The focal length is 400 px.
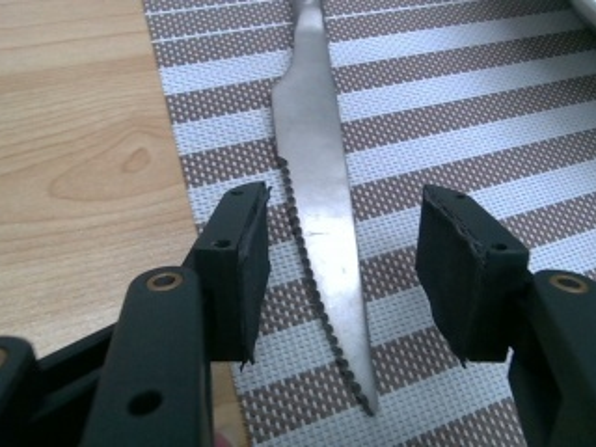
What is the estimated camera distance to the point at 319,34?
14.3 cm

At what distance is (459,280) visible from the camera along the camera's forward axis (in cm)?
7.8

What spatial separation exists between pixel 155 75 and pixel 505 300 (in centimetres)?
12.0

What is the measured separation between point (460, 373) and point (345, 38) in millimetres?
117

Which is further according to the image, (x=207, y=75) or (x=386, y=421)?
(x=207, y=75)

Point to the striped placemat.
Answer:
(522,168)

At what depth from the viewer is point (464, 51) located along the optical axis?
14.8cm

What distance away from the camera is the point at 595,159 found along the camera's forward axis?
0.134m

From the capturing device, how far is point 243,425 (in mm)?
94

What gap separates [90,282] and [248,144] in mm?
58

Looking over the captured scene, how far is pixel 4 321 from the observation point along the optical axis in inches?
3.88

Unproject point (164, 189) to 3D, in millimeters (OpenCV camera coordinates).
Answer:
(-37, -10, 115)

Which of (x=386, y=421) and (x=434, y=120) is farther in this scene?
(x=434, y=120)

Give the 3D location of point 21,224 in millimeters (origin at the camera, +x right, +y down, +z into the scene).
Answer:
(-72, 0, 108)

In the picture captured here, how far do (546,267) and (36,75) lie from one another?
165 mm

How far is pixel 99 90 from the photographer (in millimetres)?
127

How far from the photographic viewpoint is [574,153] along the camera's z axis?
0.134 meters

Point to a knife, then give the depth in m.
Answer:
(321,196), 0.117 m
